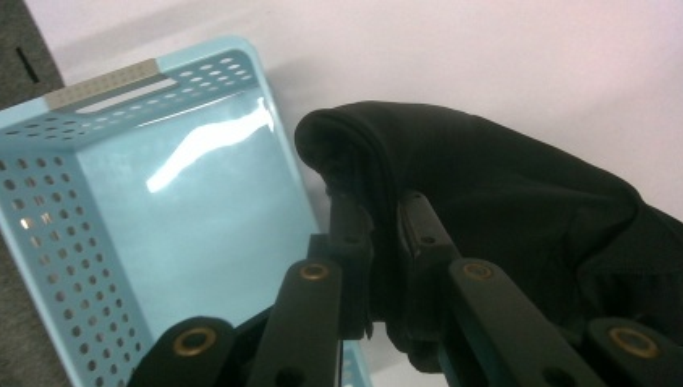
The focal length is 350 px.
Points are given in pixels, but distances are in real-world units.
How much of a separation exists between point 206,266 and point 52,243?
0.118 m

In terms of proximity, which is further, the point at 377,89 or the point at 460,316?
the point at 377,89

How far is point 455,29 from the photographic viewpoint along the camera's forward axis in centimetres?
30.6

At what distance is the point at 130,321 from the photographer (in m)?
0.319

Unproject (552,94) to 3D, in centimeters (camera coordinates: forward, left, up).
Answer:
(31.7, -19.2, 9.0)

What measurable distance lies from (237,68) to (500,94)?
0.228 metres

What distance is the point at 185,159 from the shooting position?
317 millimetres

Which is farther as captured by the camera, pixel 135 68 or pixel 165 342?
pixel 135 68

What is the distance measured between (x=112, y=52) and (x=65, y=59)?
0.136 feet

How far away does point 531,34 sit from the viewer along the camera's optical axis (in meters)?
0.308

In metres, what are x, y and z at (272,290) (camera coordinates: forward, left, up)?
(0.337, 0.066, -0.093)

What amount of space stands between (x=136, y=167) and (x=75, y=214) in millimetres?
62

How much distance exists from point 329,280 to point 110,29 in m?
0.344

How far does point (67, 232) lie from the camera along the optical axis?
0.284m

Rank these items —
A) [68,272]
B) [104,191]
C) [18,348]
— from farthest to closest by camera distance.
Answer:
[18,348], [104,191], [68,272]

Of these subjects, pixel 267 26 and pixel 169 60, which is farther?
pixel 267 26

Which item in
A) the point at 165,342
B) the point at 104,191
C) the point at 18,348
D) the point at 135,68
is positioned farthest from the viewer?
the point at 18,348

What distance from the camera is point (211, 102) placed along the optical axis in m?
0.311

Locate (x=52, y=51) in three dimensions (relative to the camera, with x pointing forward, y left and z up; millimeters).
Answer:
(304, 251, 124)

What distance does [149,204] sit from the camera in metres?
0.323

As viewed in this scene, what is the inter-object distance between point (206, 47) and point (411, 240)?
20.8 centimetres

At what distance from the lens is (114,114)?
27.6 centimetres

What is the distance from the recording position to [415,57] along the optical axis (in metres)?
0.310
